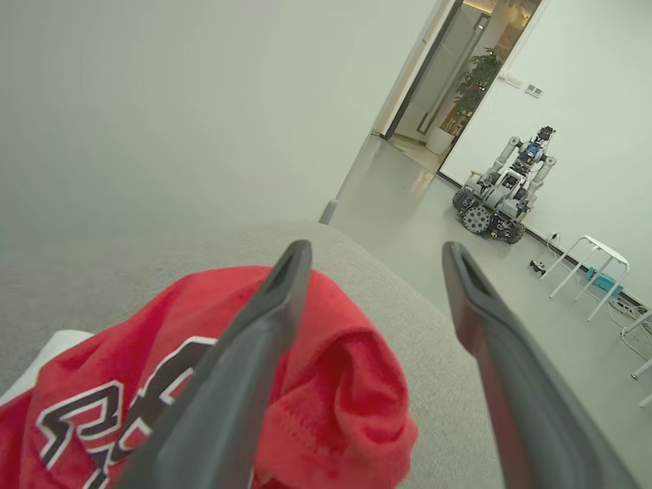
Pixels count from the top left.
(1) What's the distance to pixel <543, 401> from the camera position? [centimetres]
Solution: Estimated at 5.5 cm.
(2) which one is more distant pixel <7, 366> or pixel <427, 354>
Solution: I'd go with pixel <427, 354>.
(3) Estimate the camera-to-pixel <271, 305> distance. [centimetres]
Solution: About 7.8 cm from the camera.
